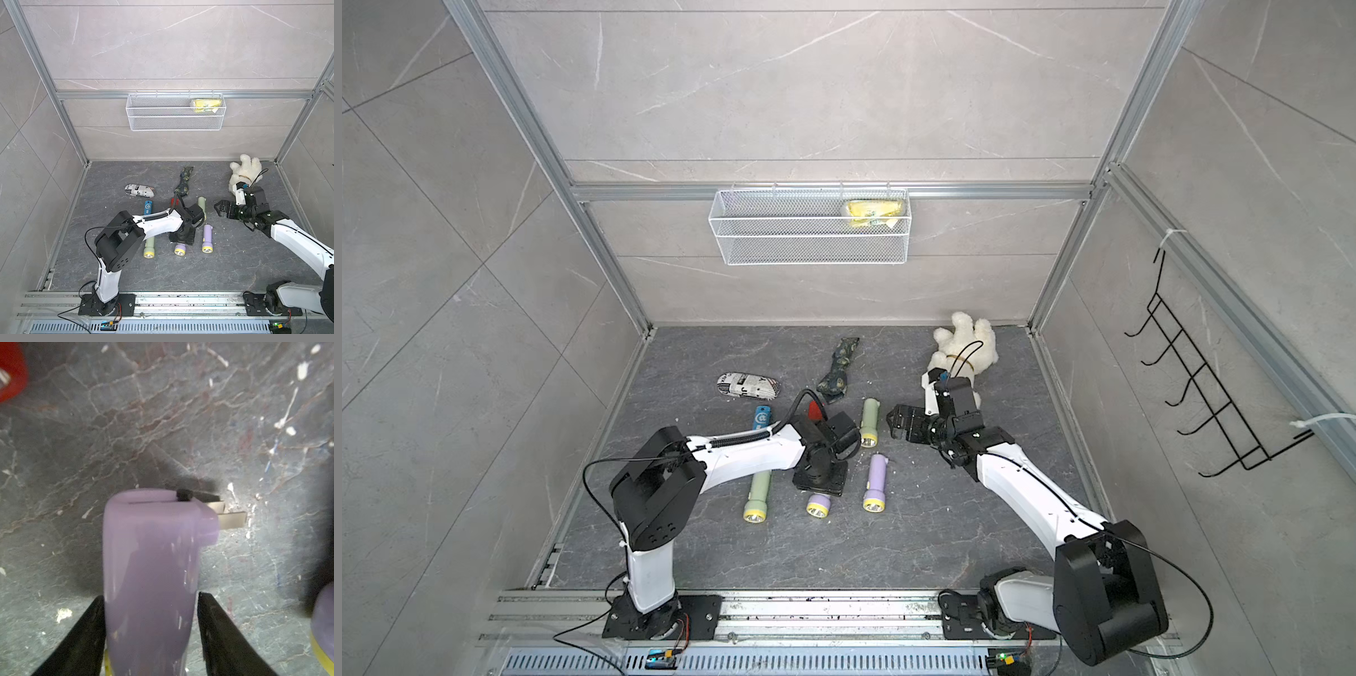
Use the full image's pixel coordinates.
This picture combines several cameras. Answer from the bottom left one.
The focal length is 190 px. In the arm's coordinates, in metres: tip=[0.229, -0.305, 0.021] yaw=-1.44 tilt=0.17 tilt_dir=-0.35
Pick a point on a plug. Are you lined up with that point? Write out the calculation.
Plug: pixel (231, 518)
Where the gripper would land: (153, 596)
Gap right in the image ≈ 0.037 m
Gap up in the image ≈ 0.044 m
Image right, in the arm's axes = (cos(yaw), sin(yaw)) = (cos(-1.44), sin(-1.44)) = (0.130, -0.991)
Image up, in the arm's axes = (-sin(yaw), cos(yaw)) = (0.991, 0.130)
Move = gap right × image right + gap up × image up = 0.037 × (0.130, -0.991) + 0.044 × (0.991, 0.130) = (0.048, -0.031) m
Goal = tip + move = (0.229, -0.305) + (0.048, -0.031) = (0.277, -0.336) m
Distance to move = √(0.048² + (-0.031)²) = 0.057 m
Lined up (within 0.02 m)? 0.057 ≥ 0.02, so no
